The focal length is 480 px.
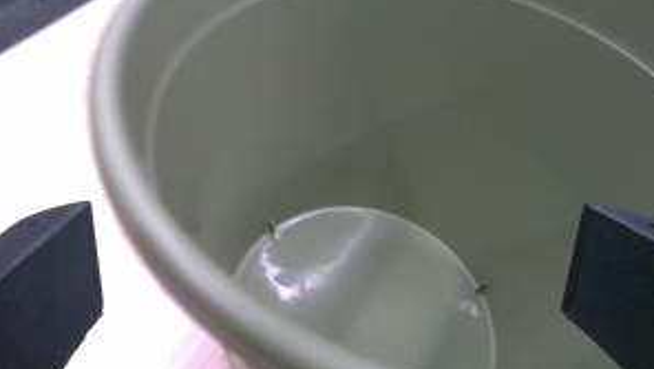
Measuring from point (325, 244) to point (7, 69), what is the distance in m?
0.348

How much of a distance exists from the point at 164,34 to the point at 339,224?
14.4cm

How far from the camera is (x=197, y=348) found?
27.6 cm

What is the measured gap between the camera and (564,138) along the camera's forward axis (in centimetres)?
22.6

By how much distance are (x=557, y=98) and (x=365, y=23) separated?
0.095m

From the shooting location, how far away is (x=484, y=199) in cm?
25.4

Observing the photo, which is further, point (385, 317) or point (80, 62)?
point (80, 62)

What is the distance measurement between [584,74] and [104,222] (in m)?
0.294

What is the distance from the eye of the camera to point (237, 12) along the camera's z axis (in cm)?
20.2

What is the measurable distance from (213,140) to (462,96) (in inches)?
4.94

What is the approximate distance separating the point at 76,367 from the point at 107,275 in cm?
5.9

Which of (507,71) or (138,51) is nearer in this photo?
(138,51)

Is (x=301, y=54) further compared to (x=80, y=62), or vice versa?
(x=80, y=62)

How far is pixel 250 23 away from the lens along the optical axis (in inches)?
8.27

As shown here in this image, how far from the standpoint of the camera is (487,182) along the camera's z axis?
0.827ft

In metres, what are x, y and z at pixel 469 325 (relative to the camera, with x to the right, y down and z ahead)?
(0.071, 0.071, 0.248)

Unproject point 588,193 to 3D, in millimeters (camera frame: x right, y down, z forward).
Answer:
(114, 4, 218)

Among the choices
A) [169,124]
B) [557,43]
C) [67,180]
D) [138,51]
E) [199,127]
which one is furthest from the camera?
[67,180]

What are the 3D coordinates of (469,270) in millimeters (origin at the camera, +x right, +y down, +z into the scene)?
(76, 46, 263)

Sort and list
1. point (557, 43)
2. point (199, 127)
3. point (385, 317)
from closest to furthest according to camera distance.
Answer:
point (199, 127), point (557, 43), point (385, 317)

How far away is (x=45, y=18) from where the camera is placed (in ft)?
5.053

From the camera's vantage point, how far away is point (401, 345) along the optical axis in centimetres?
24.0

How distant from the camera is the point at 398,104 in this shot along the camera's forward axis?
9.95 inches
